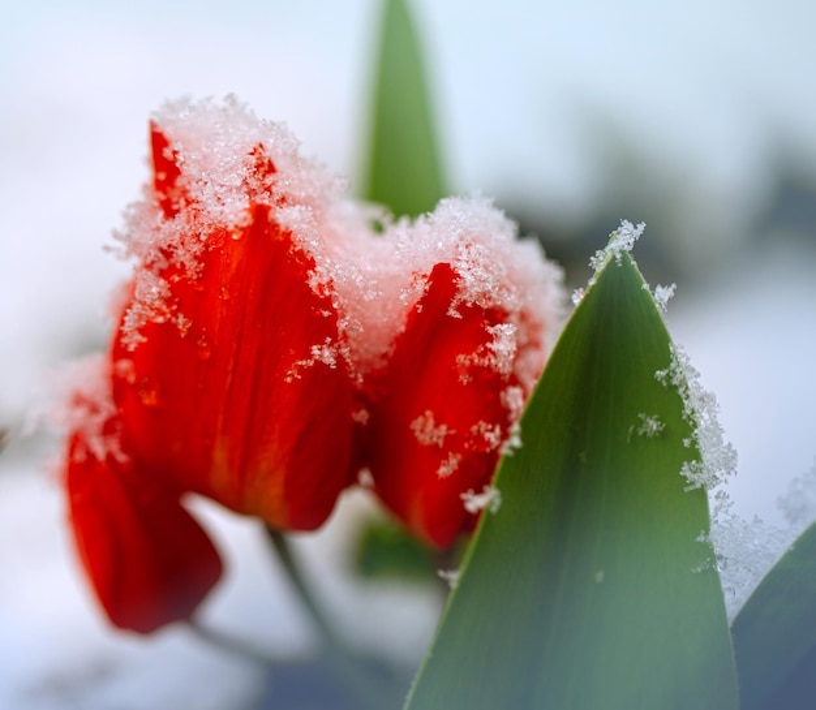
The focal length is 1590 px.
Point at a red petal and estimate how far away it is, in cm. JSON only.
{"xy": [244, 382], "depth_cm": 19.1}
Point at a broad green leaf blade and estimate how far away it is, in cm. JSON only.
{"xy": [591, 539], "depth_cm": 18.5}
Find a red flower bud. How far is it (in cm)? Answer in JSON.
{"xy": [456, 368], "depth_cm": 18.9}
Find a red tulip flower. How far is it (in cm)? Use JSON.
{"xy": [291, 360], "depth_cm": 18.7}
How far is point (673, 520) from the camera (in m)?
0.183
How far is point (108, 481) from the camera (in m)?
0.225
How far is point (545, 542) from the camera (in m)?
0.184
